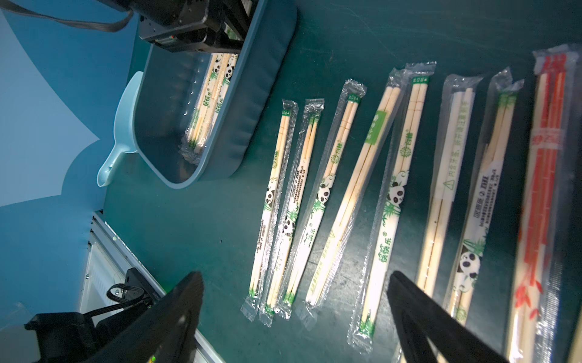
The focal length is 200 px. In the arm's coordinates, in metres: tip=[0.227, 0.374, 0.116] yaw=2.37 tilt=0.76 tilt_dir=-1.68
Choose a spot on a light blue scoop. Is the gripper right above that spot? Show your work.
Light blue scoop: at (124, 146)
Going straight down, the gripper lands at: (349, 247)
Error right in the picture ~ -0.396 m
Error up in the picture ~ 0.125 m
Picture right, in the arm's axes = (cos(yaw), sin(yaw)) = (cos(2.37), sin(2.37)) = (-0.717, 0.697)
Picture up, in the arm's axes = (-sin(yaw), cos(yaw)) = (-0.697, -0.717)
Move = error right * picture right + error up * picture up = -0.396 * (-0.717, 0.697) + 0.125 * (-0.697, -0.717) = (0.197, -0.366) m
Target = tip + move = (0.227, 0.374) + (0.197, -0.366) = (0.424, 0.008) m
Length of the move = sqrt(0.197**2 + (-0.366)**2) = 0.416 m
Lined up (within 0.02 m)? 0.416 >= 0.02, so no
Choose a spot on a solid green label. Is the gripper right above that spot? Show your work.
Solid green label: at (379, 120)
Going straight down, the gripper lands at: (349, 247)
Error right in the picture ~ 0.030 m
Error up in the picture ~ 0.103 m
Picture right, in the arm's axes = (cos(yaw), sin(yaw)) = (cos(2.37), sin(2.37)) = (-0.717, 0.697)
Picture up, in the arm's axes = (-sin(yaw), cos(yaw)) = (-0.697, -0.717)
Move = error right * picture right + error up * picture up = 0.030 * (-0.717, 0.697) + 0.103 * (-0.697, -0.717) = (-0.093, -0.053) m
Target = tip + move = (0.227, 0.374) + (-0.093, -0.053) = (0.134, 0.321) m
Length of the move = sqrt((-0.093)**2 + (-0.053)**2) = 0.107 m
Lined up (within 0.02 m)? 0.107 >= 0.02, so no
